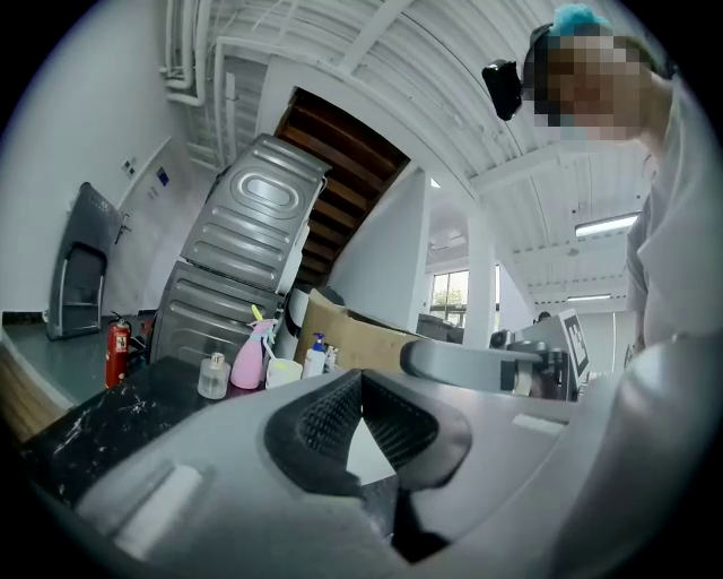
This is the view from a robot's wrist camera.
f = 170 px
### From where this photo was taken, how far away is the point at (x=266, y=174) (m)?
0.738 m

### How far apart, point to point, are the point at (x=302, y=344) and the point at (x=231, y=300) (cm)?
43.4 cm

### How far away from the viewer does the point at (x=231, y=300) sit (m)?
0.644 m

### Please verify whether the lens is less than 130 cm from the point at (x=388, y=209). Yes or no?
no

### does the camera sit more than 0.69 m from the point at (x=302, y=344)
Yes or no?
yes

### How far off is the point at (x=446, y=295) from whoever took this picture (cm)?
408.8 cm

